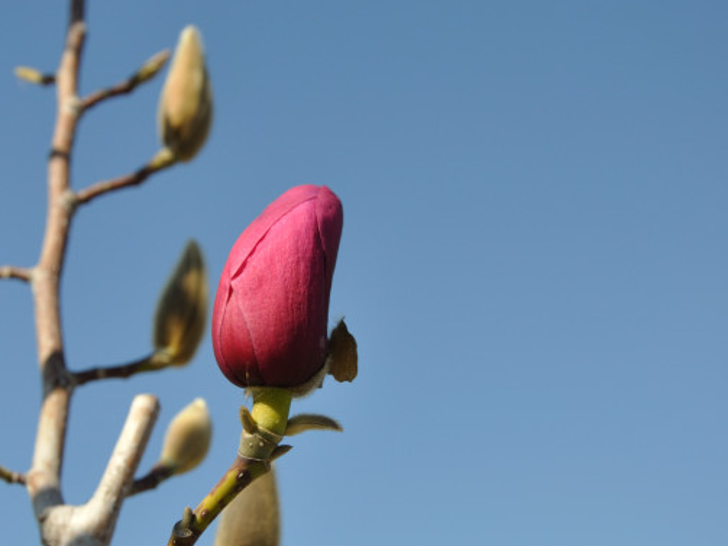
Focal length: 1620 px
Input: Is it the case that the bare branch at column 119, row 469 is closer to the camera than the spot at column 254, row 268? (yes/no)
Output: No.
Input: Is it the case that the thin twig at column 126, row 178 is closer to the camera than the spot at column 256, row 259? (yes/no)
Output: No.
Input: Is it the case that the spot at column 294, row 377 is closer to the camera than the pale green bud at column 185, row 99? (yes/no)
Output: Yes.
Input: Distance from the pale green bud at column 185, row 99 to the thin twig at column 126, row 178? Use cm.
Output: 3.1
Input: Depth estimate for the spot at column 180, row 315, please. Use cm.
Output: 45.3
